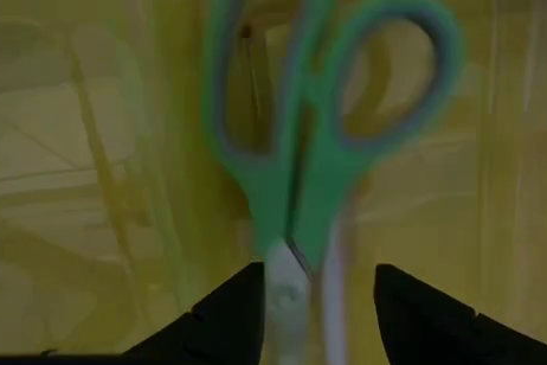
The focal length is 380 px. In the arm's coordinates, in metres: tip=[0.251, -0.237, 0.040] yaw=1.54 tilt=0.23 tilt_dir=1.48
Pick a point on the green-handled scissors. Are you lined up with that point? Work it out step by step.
Green-handled scissors: at (310, 130)
Where the gripper would land: (304, 251)
Error right in the picture ≈ 0.002 m
Error up in the picture ≈ 0.040 m
Picture right, in the arm's axes = (cos(yaw), sin(yaw)) = (cos(1.54), sin(1.54)) = (0.031, 1.000)
Picture up, in the arm's axes = (-sin(yaw), cos(yaw)) = (-1.000, 0.031)
Move = error right × picture right + error up × picture up = 0.002 × (0.031, 1.000) + 0.040 × (-1.000, 0.031) = (-0.040, 0.003) m
Goal = tip + move = (0.251, -0.237) + (-0.040, 0.003) = (0.211, -0.234) m
Distance to move = √((-0.040)² + 0.003²) = 0.040 m
Lined up (within 0.02 m)? 0.040 ≥ 0.02, so no
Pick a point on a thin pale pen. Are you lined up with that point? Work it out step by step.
Thin pale pen: at (332, 320)
Where the gripper would land: (304, 251)
Error right in the picture ≈ 0.016 m
Error up in the picture ≈ -0.039 m
Picture right, in the arm's axes = (cos(yaw), sin(yaw)) = (cos(1.54), sin(1.54)) = (0.031, 1.000)
Picture up, in the arm's axes = (-sin(yaw), cos(yaw)) = (-1.000, 0.031)
Move = error right × picture right + error up × picture up = 0.016 × (0.031, 1.000) + (-0.039) × (-1.000, 0.031) = (0.039, 0.015) m
Goal = tip + move = (0.251, -0.237) + (0.039, 0.015) = (0.290, -0.222) m
Distance to move = √(0.039² + 0.015²) = 0.042 m
Lined up (within 0.02 m)? 0.042 ≥ 0.02, so no
